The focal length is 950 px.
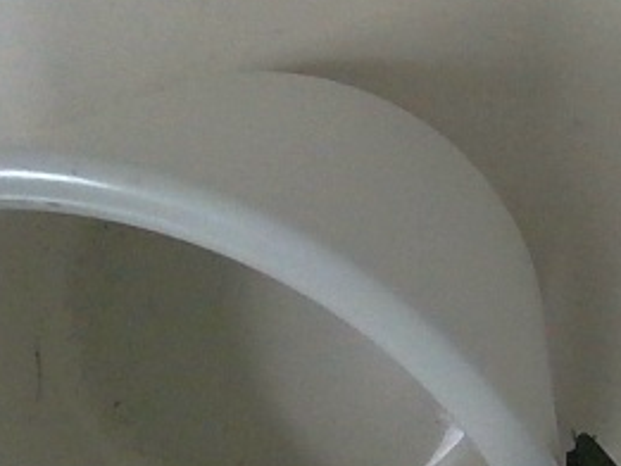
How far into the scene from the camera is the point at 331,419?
0.159 m

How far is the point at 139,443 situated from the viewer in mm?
163

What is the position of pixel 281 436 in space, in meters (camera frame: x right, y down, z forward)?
(-0.004, 0.034, 0.160)

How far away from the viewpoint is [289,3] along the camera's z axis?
5.99 inches

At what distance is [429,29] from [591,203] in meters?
0.038

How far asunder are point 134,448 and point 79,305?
0.084 ft

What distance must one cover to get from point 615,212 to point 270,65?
61 millimetres

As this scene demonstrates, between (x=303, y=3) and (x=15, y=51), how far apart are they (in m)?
0.048

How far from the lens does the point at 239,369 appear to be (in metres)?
0.159

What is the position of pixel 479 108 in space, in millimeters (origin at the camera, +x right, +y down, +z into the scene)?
(27, -20, 151)

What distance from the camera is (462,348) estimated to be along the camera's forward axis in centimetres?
7.0

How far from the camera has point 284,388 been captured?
159 mm

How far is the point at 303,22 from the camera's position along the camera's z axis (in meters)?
0.152

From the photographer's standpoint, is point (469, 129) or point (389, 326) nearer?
point (389, 326)

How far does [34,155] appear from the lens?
72 millimetres

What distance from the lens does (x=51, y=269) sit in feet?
0.517

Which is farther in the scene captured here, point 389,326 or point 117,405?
point 117,405

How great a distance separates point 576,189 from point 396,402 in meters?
0.046

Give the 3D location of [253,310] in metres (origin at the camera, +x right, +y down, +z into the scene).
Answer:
(-0.009, 0.013, 0.157)

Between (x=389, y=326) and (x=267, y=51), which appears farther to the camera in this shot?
(x=267, y=51)
